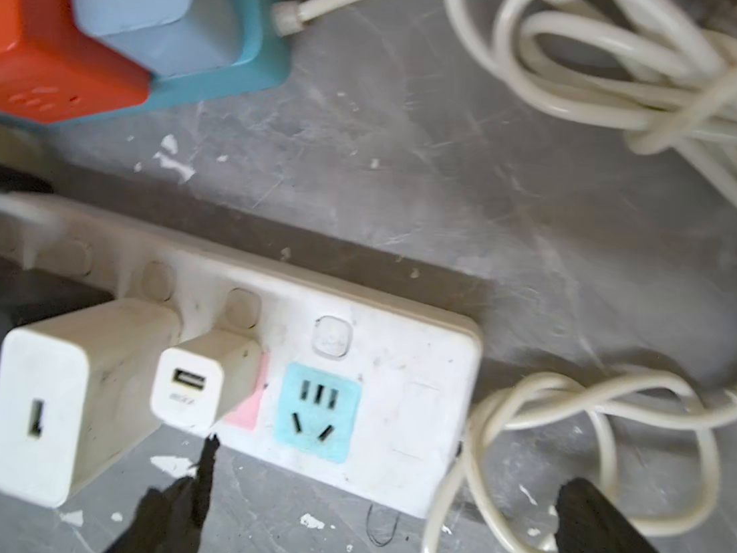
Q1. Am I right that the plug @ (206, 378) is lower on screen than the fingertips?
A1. No

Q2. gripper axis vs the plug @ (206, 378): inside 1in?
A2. No

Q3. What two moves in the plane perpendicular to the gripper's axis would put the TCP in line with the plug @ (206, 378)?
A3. Left: 2.4in, down: 1.0in

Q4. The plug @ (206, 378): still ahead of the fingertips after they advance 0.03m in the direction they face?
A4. Yes

